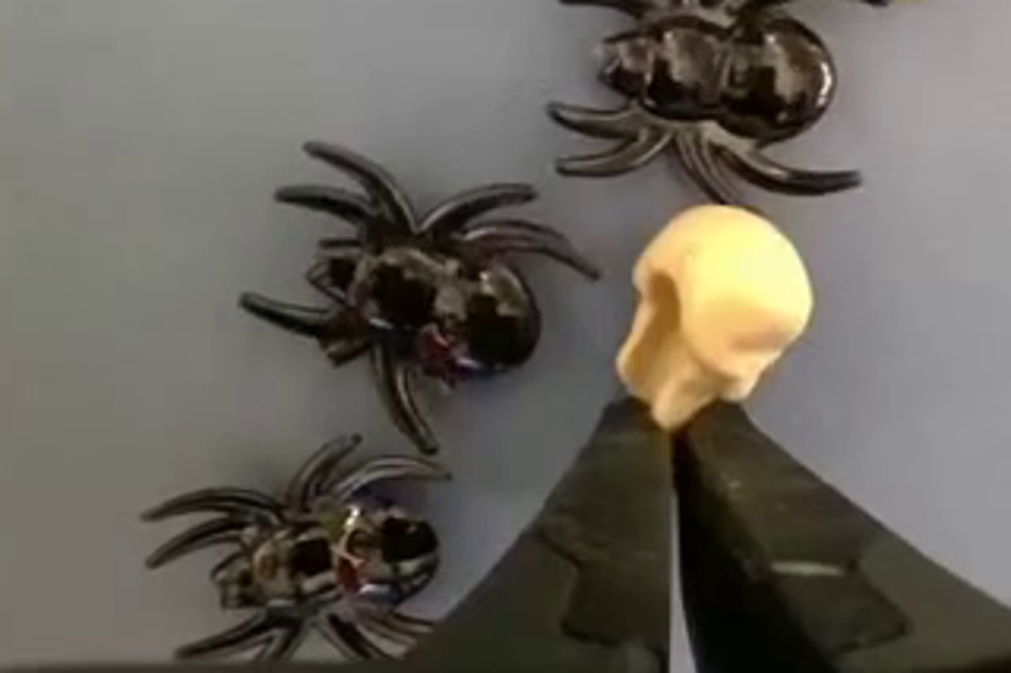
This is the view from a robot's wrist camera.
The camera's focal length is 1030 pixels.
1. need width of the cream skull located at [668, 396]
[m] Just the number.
0.02
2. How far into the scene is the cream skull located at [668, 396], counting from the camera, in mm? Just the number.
102
